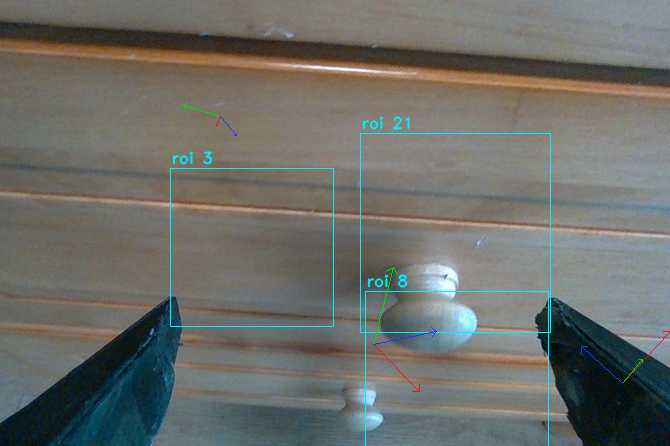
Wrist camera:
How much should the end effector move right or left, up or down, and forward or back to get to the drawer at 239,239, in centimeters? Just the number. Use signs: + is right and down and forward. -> -2.7, -0.9, +1.5
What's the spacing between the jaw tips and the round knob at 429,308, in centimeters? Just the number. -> 2.3
